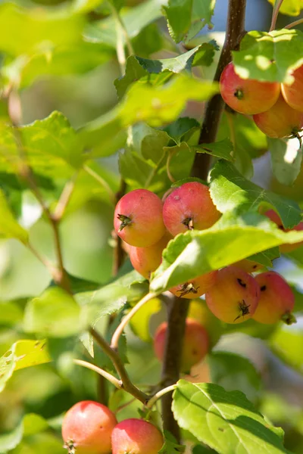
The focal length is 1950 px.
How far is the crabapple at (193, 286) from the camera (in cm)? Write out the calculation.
Opposite edges: (169, 291), (217, 271)
Physical span ~ 2.2 cm
Apparent span = sqrt((217 - 169)**2 + (291 - 271)**2) = 52 px
Distance from the camera = focal length * physical span / apparent span = 1950 * 2.2 / 52 = 82.5 cm
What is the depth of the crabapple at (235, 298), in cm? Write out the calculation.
Opposite edges: (232, 265), (232, 324)
Physical span ~ 2.5 cm
Apparent span = 324 - 265 = 59 px
Distance from the camera = focal length * physical span / apparent span = 1950 * 2.5 / 59 = 82.6 cm
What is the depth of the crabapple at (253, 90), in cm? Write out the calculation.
Opposite edges: (219, 78), (275, 103)
Physical span ~ 2.5 cm
Apparent span = sqrt((275 - 219)**2 + (103 - 78)**2) = 61 px
Distance from the camera = focal length * physical span / apparent span = 1950 * 2.5 / 61 = 79.9 cm
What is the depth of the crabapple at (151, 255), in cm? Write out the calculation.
Opposite edges: (128, 252), (171, 237)
Physical span ~ 2.0 cm
Apparent span = sqrt((171 - 128)**2 + (252 - 237)**2) = 46 px
Distance from the camera = focal length * physical span / apparent span = 1950 * 2.0 / 46 = 84.8 cm
